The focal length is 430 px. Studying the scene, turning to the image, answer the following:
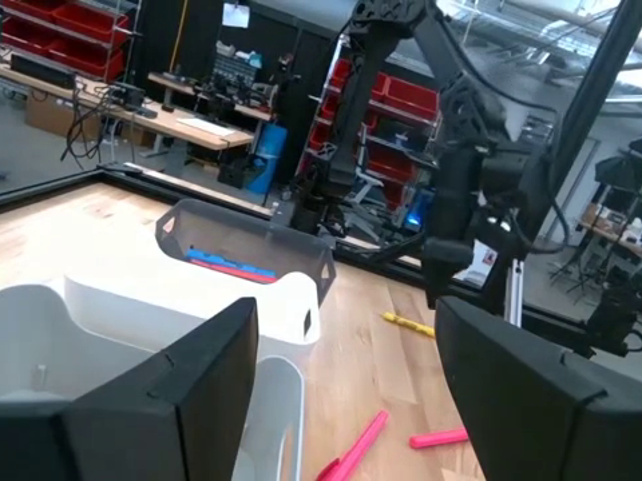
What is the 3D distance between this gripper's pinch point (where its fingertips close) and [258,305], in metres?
0.303

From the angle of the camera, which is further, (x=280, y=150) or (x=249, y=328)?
(x=280, y=150)

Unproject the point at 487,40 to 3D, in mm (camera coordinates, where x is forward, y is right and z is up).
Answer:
(4778, 1820, 2190)

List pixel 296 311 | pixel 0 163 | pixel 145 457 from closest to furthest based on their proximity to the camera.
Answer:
pixel 145 457 → pixel 296 311 → pixel 0 163

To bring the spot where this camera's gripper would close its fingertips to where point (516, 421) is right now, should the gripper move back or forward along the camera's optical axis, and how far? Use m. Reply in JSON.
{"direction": "back", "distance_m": 0.037}

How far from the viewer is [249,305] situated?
10.0cm

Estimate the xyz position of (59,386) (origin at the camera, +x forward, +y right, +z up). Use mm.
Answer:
(280, -174, -97)

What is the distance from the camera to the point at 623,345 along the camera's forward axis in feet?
2.665

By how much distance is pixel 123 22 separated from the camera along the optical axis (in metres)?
4.498

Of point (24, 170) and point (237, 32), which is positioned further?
point (237, 32)

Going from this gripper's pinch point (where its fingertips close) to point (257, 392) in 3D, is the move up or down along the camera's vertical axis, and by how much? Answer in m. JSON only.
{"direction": "down", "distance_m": 0.082}

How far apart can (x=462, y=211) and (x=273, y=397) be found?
359mm

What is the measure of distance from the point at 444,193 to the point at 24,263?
0.480 metres

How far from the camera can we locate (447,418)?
43.5 centimetres

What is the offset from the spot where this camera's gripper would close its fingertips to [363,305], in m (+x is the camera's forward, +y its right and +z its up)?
(0.521, 0.053, -0.074)

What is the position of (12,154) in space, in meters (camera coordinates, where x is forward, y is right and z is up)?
(3.117, -2.275, 0.636)

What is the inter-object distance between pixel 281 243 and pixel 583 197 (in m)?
5.102

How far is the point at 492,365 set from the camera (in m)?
0.080

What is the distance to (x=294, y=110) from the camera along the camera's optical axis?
15.355ft

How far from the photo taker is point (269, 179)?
4040mm

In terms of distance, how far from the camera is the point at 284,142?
4513 mm

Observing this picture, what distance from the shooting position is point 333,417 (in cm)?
37.9

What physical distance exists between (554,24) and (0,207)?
5543 mm

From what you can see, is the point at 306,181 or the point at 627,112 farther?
the point at 627,112

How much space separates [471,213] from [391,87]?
4397 millimetres

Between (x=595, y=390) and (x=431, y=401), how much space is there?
42.6cm

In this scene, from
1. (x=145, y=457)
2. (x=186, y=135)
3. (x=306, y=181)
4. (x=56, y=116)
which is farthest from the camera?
(x=56, y=116)
